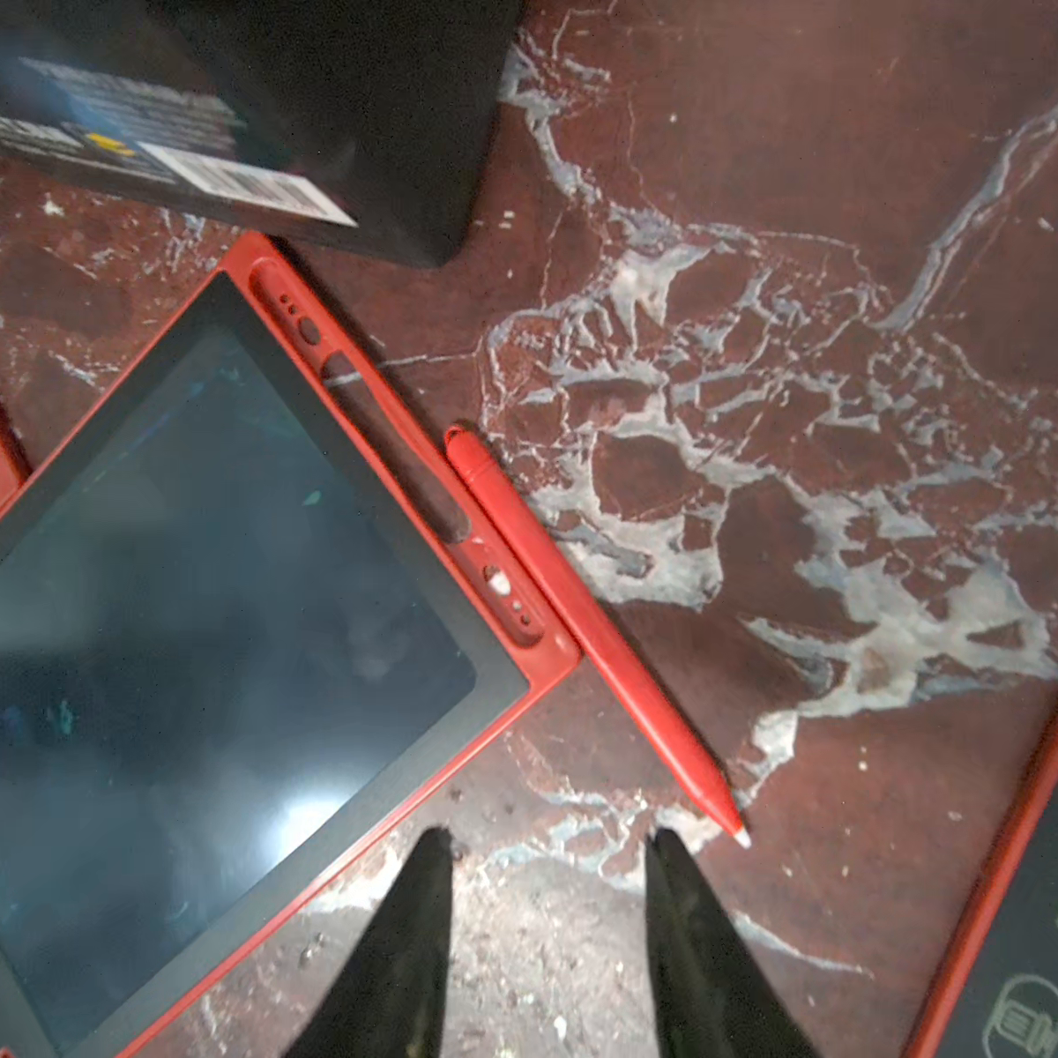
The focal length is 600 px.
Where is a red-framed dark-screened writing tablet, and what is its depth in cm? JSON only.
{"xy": [209, 659], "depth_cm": 16.9}
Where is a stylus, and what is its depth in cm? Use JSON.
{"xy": [674, 740], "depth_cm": 14.1}
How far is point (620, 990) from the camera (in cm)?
14.5
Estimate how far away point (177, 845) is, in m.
0.170
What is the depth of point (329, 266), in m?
0.167
